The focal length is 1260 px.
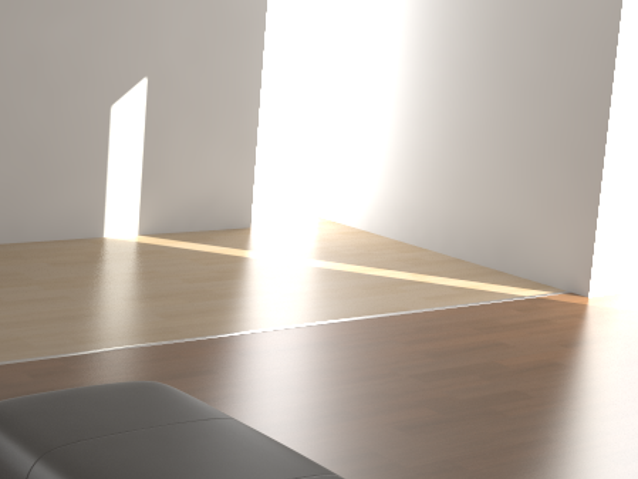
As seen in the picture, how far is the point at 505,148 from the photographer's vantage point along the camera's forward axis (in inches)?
282

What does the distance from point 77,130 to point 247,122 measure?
1.18m

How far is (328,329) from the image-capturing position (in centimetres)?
570

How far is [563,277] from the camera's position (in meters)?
6.91

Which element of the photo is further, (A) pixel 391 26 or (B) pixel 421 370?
(A) pixel 391 26

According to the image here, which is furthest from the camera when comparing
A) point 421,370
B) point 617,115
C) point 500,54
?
point 500,54

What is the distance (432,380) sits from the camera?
16.7 feet

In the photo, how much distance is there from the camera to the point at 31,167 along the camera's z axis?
6879 millimetres

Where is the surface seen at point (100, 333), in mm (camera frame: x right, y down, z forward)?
(-927, 396, 5319)

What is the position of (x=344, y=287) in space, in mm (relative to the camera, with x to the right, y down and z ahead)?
(129, 247, 6525)

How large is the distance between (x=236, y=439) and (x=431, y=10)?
4.80 m

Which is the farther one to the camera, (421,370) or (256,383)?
(421,370)

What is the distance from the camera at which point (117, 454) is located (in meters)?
3.06

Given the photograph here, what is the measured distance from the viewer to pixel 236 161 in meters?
7.75

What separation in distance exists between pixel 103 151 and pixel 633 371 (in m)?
3.25

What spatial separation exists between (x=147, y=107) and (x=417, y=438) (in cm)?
348

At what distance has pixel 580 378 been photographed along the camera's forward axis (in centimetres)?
528

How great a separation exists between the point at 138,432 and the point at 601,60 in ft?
13.7

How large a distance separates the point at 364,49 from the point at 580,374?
333 cm

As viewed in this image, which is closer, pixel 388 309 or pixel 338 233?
pixel 388 309

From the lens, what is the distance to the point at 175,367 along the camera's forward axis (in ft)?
16.2

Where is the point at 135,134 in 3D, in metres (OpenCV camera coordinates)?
(-1.06, -0.61, 7.26)

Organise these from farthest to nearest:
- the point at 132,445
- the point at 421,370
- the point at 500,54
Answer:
the point at 500,54, the point at 421,370, the point at 132,445
